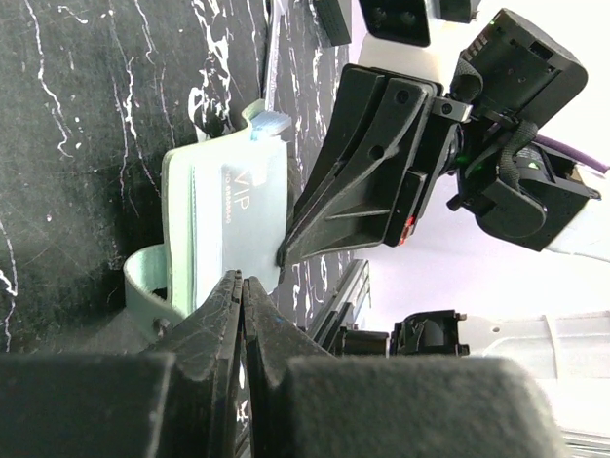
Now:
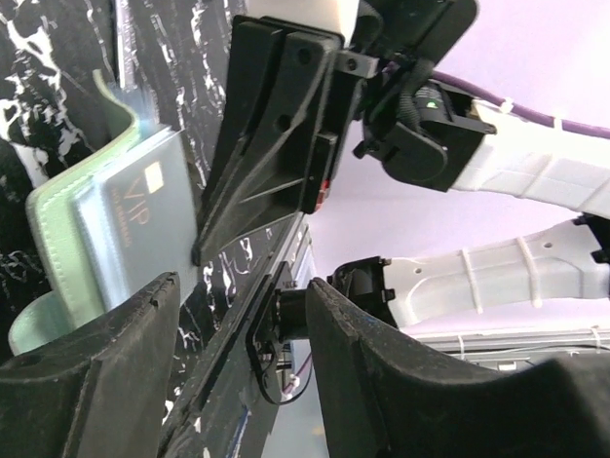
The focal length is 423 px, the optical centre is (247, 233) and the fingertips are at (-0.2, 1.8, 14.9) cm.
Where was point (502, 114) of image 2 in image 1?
[606, 181]
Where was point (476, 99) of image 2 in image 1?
[579, 165]
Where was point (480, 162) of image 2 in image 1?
[581, 225]
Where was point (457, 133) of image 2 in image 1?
[559, 194]
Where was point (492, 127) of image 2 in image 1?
[596, 192]
